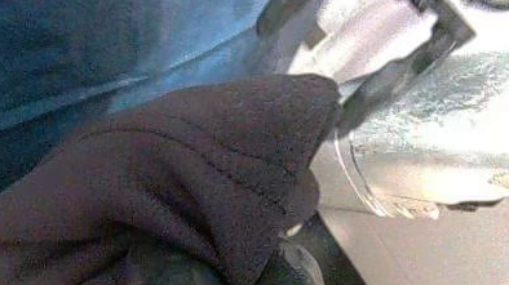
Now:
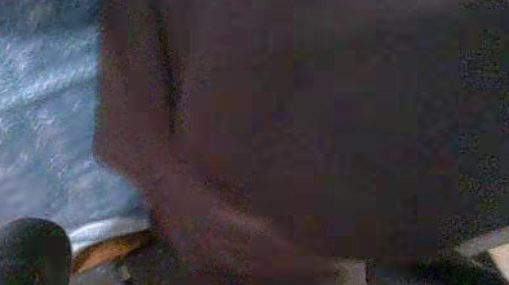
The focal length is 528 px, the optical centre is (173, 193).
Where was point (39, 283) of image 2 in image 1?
on the gripper
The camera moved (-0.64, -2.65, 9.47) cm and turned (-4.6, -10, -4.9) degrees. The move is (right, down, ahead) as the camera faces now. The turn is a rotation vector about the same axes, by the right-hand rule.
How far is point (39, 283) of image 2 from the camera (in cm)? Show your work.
Match in image 1: it moves with the camera, so can't triangulate
Estimated depth: about 8.0 cm
